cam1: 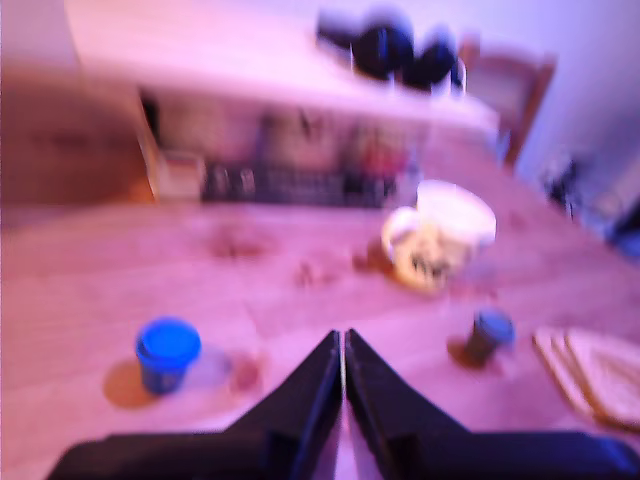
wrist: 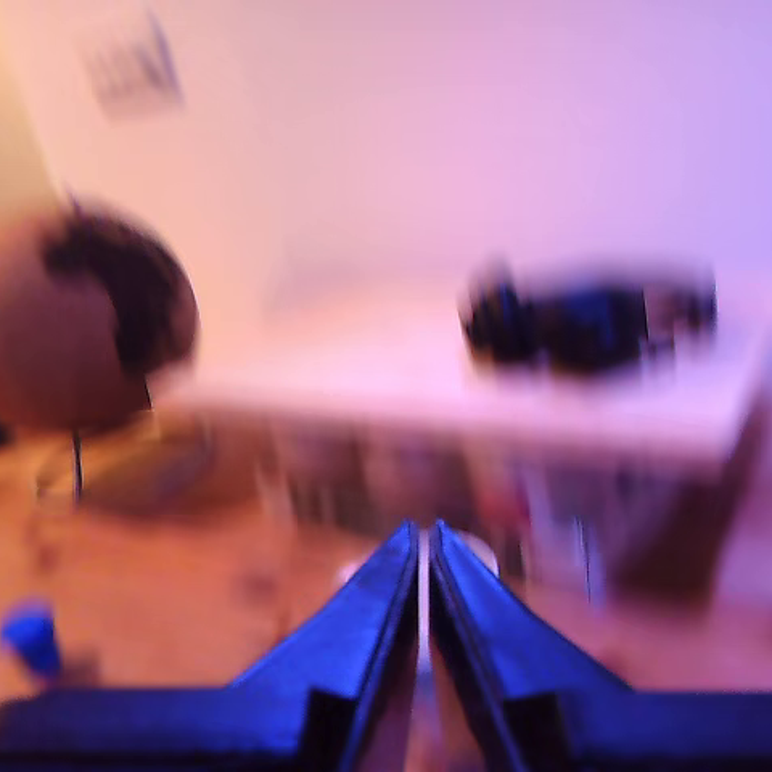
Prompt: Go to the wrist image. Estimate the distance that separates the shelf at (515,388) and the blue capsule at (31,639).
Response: 37 centimeters

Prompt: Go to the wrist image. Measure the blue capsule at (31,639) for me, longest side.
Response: 5 centimeters

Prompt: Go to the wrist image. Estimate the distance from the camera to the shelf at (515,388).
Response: 49 centimeters

